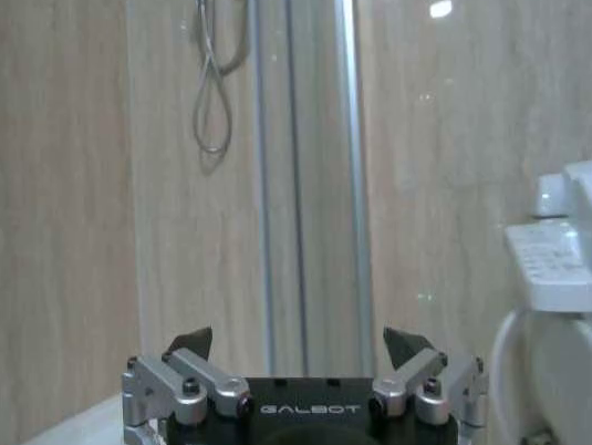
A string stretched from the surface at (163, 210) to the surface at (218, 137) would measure 301 millimeters.
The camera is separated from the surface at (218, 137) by 1186 millimeters.
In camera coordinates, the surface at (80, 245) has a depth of 1122 millimeters.
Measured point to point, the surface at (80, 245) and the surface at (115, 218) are 146 millimeters apart.
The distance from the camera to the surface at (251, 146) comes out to 1094 millimeters.
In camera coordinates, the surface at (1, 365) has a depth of 914 millimeters.
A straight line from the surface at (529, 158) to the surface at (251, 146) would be 723 millimeters long.
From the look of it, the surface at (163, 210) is 1281 millimeters from the camera.
